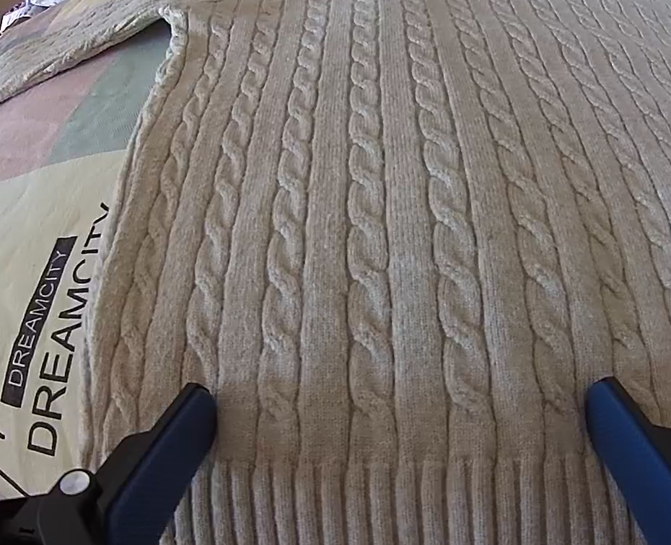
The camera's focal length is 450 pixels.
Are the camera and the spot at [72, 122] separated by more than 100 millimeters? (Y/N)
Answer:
Y
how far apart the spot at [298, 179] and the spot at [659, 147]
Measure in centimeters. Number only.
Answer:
14.7
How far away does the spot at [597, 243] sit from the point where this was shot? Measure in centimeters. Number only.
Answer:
12.4
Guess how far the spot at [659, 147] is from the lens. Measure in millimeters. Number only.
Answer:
144
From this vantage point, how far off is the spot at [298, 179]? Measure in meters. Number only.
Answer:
0.150
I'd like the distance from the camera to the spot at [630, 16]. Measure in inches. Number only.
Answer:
8.3
